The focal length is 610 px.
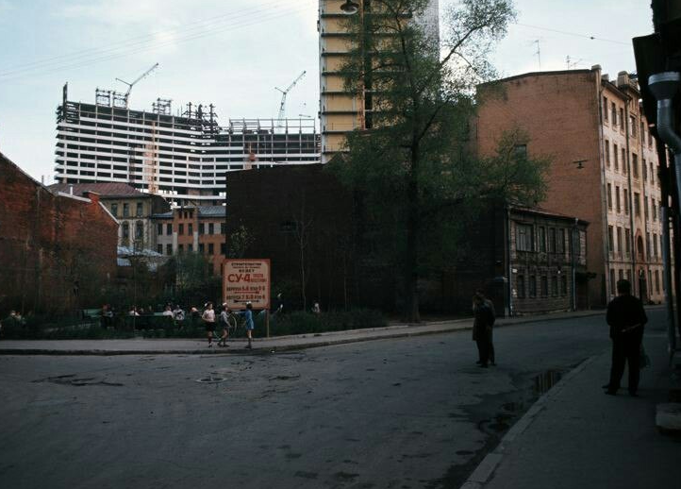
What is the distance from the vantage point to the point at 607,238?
5013 cm

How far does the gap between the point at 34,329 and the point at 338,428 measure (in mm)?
21024

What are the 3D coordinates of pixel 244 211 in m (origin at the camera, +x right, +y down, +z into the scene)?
(-7.36, -2.51, 47.11)

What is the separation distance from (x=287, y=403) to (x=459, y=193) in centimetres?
2115

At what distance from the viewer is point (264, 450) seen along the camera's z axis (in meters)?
6.78

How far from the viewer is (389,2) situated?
28.7 meters

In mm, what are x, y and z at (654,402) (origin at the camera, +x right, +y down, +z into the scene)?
(4584, 2308, 9042)

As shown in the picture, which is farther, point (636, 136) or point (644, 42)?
point (636, 136)

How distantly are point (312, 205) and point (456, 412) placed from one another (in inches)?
1419

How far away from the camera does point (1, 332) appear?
2465 centimetres

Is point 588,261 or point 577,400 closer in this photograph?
point 577,400

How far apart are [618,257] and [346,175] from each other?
3205 centimetres

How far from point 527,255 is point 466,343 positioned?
74.4ft

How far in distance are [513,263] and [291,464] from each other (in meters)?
35.2

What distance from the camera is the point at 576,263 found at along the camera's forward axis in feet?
156

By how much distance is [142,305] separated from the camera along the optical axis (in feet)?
114

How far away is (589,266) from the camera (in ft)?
167

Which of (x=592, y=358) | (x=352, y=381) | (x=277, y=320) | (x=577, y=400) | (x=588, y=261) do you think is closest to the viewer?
(x=577, y=400)

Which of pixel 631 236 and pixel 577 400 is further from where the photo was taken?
pixel 631 236

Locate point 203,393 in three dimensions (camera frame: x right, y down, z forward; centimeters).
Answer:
(-240, 259, 1076)

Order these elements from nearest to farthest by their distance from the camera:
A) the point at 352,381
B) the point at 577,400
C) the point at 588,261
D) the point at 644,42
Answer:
the point at 644,42 → the point at 577,400 → the point at 352,381 → the point at 588,261

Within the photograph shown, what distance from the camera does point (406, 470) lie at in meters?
6.08

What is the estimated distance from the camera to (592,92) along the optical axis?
5007 cm
